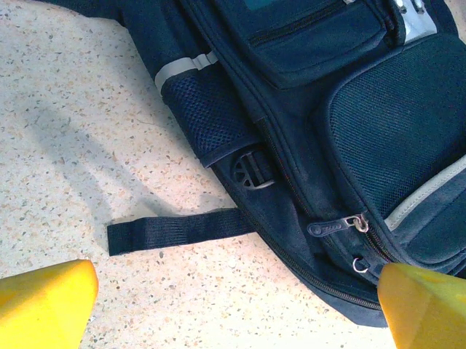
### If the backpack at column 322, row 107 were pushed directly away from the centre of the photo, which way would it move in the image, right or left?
right

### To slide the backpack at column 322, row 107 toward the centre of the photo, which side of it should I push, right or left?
right

